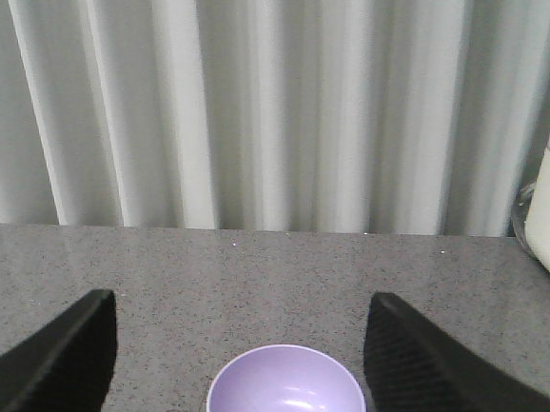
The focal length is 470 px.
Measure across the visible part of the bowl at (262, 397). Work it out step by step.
True size ≈ 13.2 cm
Endpoints: (207, 397), (363, 397)
Apparent size = 363 − 207 = 156 px
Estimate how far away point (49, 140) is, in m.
0.813
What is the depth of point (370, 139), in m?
0.738
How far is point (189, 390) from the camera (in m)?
0.501
